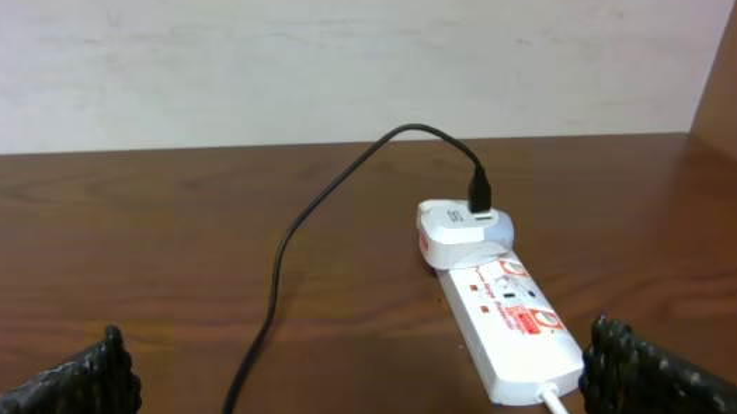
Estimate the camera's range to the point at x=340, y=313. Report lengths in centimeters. 34.7 centimeters
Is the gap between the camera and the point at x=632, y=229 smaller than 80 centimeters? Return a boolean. true
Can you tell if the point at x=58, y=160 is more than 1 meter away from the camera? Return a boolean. false
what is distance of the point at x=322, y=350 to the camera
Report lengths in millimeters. 315 millimeters
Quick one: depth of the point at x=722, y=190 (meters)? 0.540 meters
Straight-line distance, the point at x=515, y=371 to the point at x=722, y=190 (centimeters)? 43.1 centimeters
